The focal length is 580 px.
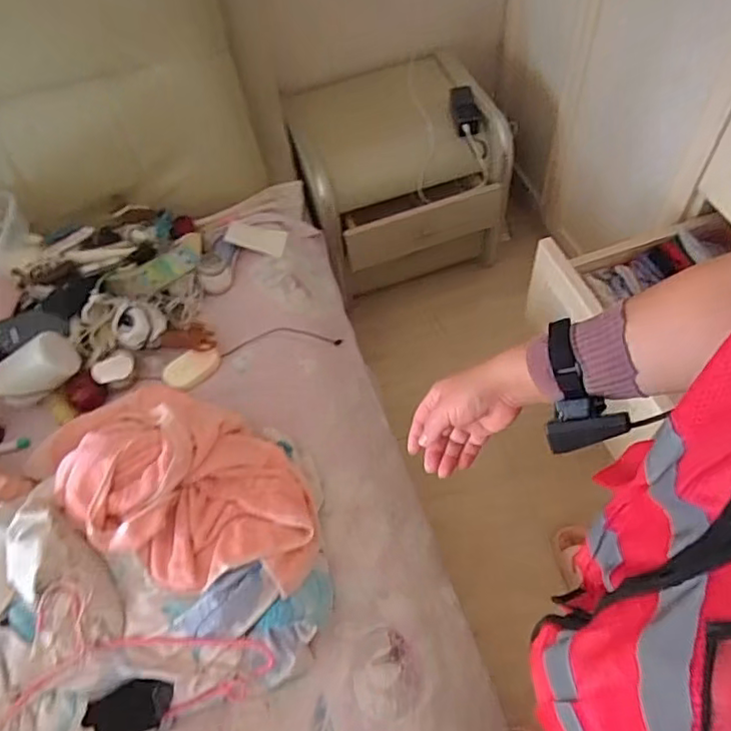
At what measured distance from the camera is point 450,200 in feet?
4.549

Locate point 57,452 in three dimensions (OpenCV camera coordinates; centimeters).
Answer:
(-50.0, 14.1, 94.2)

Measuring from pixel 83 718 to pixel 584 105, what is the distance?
60.52 inches

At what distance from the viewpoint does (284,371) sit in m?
1.054

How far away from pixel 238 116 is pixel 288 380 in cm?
63.0

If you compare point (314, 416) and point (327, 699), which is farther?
point (314, 416)

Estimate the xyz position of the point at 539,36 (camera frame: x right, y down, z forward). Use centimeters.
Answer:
(42.6, -80.7, 142.2)

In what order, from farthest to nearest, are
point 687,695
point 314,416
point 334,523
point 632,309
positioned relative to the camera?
1. point 314,416
2. point 334,523
3. point 632,309
4. point 687,695

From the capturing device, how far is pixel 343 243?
1358 mm

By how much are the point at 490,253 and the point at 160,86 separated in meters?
0.951

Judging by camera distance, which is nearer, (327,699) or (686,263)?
(327,699)

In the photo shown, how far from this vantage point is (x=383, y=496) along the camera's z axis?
3.153 feet

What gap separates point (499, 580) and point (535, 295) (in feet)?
2.027

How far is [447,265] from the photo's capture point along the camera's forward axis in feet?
5.419

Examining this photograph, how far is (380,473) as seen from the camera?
99.1 centimetres

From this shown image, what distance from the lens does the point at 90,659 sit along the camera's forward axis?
73.4 cm

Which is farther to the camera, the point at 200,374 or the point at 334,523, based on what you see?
the point at 200,374

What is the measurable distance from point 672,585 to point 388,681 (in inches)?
21.98

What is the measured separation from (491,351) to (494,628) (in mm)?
705

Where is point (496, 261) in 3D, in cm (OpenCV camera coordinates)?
(37.3, -29.6, 165.6)

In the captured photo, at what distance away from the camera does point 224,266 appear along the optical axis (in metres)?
1.135

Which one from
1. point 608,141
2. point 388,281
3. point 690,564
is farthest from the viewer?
point 388,281

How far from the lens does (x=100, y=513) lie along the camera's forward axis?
0.747 meters
